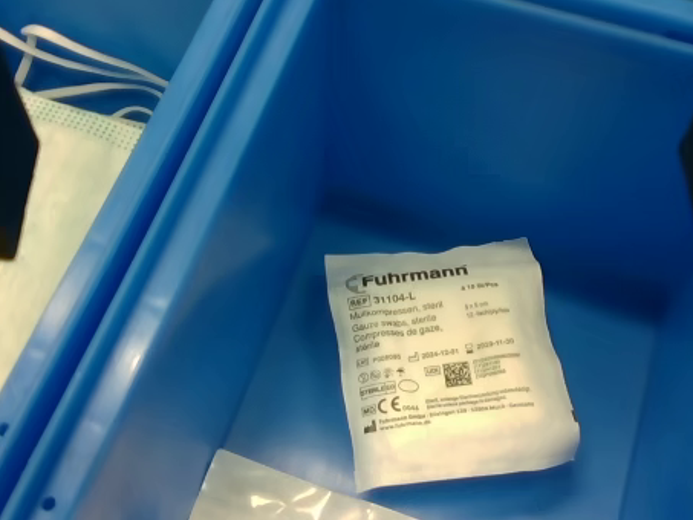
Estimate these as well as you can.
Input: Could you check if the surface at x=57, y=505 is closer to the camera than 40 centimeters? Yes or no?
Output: Yes
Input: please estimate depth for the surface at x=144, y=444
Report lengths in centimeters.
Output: About 22.5 centimeters
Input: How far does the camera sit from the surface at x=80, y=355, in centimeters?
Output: About 20.8 centimeters
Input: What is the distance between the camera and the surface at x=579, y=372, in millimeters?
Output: About 337 millimeters
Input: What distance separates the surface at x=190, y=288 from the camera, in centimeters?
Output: About 22.2 centimeters
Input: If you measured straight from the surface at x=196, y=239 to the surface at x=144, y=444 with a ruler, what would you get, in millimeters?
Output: About 51 millimeters
